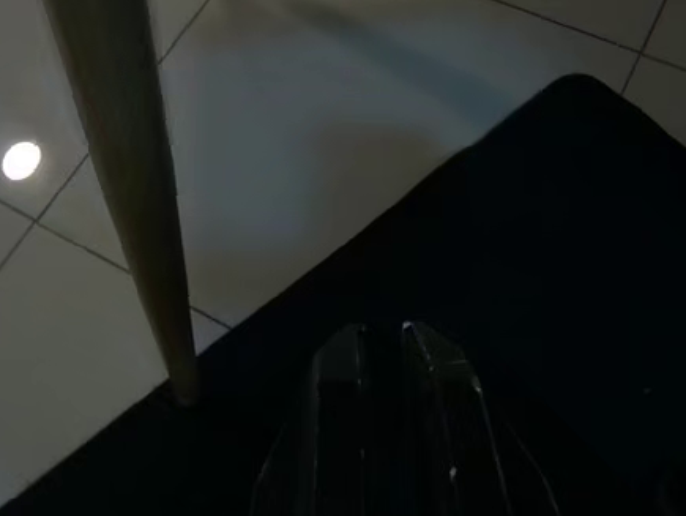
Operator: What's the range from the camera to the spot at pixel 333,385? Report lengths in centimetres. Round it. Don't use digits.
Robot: Nine centimetres.
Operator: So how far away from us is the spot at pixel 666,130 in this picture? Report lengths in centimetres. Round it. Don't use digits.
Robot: Eighty-five centimetres.
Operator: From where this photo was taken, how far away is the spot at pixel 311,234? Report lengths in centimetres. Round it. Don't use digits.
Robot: Eighty-three centimetres.
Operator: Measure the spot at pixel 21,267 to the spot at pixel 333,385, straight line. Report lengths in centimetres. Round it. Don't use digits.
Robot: Eighty-six centimetres.
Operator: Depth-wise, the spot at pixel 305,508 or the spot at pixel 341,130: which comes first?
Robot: The spot at pixel 305,508.
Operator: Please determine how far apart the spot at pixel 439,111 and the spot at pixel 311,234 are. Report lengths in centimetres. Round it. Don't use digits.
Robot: Twenty-five centimetres.
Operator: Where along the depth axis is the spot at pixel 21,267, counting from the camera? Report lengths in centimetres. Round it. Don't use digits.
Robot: Eighty-three centimetres.
